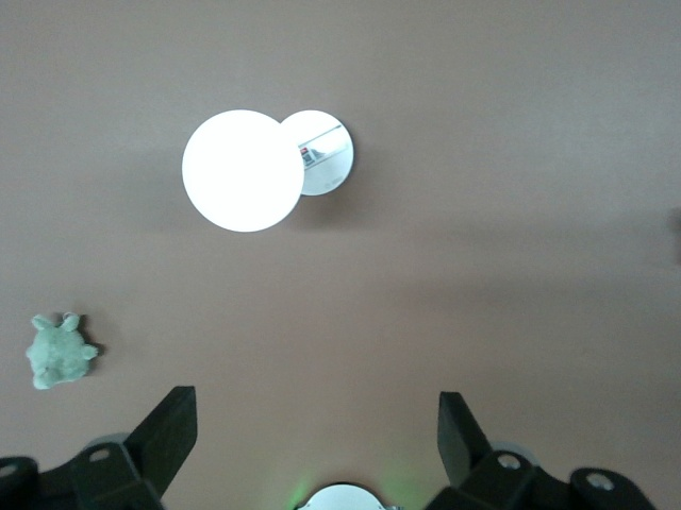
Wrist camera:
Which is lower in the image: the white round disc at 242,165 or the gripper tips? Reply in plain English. In the image, the gripper tips appear lower than the white round disc at 242,165.
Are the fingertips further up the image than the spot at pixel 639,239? No.
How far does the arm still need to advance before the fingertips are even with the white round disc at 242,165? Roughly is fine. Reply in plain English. Measured along the approach axis, the fingertips are short of the white round disc at 242,165 by 10 inches.
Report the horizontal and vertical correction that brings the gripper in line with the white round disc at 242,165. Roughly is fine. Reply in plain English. To point right at the white round disc at 242,165, I need to shift 4 inches left and 5 inches up.
